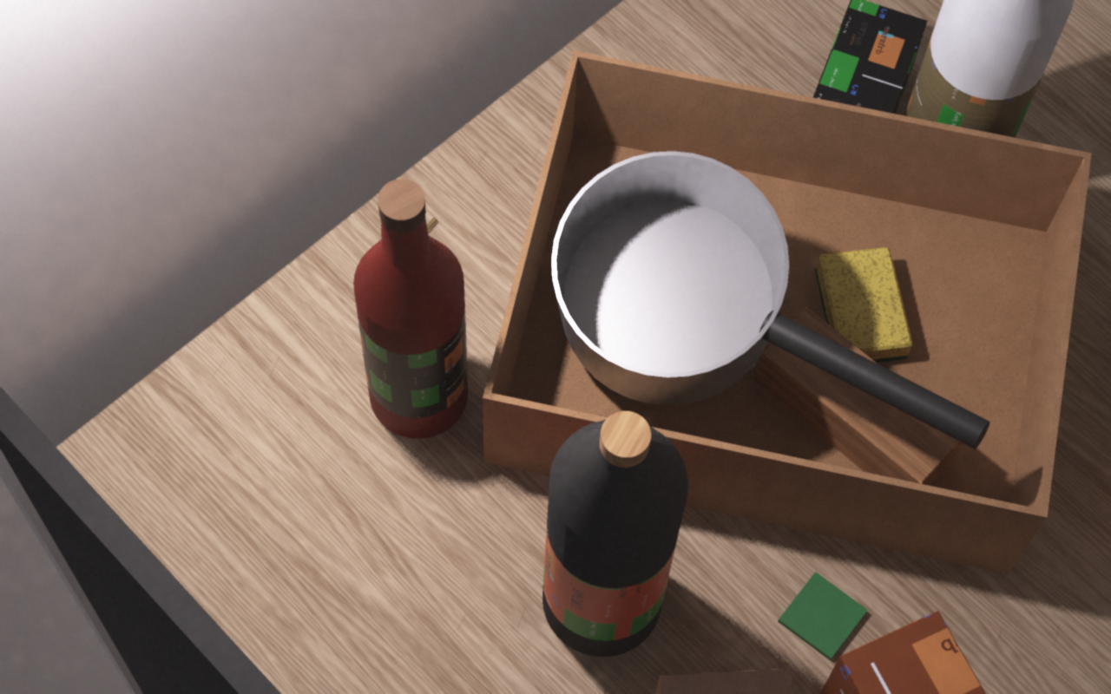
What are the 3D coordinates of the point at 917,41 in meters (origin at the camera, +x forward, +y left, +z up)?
(1.615, -0.290, 0.245)

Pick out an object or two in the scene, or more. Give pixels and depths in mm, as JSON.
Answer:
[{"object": "pot", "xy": [698, 291], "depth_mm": 1533}, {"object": "bottle", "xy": [611, 533], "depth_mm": 1247}]

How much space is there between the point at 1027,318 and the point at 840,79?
240mm

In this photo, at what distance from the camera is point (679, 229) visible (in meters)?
1.55

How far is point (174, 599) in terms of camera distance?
1339mm

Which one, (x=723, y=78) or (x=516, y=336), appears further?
(x=723, y=78)

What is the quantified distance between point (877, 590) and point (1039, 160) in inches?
13.76

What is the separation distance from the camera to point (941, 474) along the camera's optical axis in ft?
5.01

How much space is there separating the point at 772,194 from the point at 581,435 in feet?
1.43

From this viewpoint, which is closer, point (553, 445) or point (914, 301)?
point (553, 445)

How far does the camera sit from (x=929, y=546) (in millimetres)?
1482

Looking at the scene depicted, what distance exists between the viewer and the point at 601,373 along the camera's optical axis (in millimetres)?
1489

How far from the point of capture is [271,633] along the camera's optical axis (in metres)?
1.47

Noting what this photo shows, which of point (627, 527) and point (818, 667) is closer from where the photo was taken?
point (627, 527)

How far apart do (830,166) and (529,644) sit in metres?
0.45

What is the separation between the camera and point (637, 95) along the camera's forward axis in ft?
5.16

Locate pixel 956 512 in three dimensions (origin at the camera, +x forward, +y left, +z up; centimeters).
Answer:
(141.6, -28.2, -11.6)

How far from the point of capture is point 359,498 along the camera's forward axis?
1511 mm
